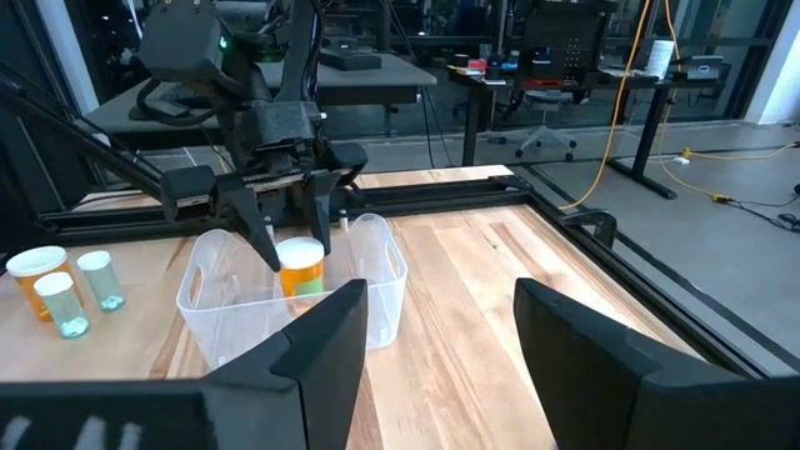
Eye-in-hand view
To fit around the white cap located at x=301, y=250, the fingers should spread 40 millimetres.
